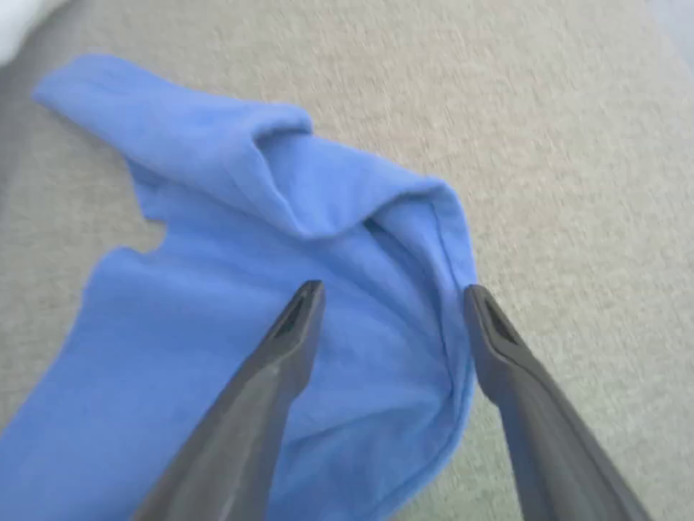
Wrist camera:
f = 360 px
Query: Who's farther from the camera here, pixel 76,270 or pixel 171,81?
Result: Pixel 171,81.
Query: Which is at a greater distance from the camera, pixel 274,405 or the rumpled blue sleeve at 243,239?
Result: The rumpled blue sleeve at 243,239.
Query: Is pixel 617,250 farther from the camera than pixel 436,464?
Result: Yes.
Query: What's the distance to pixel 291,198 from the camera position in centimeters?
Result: 11.8 cm.
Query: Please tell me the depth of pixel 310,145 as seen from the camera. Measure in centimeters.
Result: 12.4 cm.
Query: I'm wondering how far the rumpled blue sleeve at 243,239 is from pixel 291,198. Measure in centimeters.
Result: 2.0 cm.
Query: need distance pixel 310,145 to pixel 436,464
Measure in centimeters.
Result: 11.0 cm.
